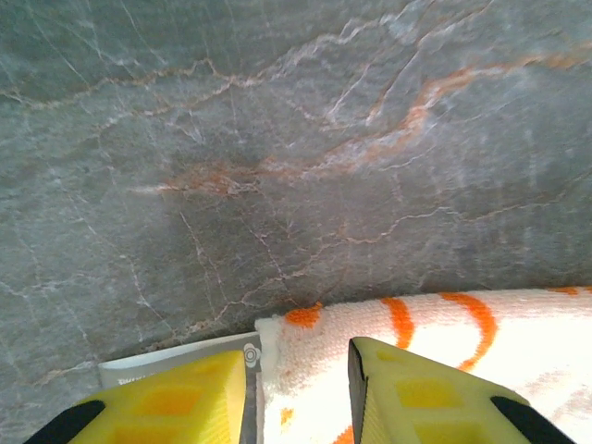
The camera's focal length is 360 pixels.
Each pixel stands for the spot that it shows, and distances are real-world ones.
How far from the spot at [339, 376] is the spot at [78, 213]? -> roughly 9.7 cm
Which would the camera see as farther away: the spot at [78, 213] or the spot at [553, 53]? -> the spot at [553, 53]
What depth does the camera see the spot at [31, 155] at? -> roughly 10.6 cm
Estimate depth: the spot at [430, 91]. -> roughly 12.7 cm
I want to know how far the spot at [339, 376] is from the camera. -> roughly 11.6 cm
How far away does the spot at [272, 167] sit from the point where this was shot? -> roughly 12.0 cm
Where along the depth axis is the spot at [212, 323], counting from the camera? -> roughly 12.5 cm
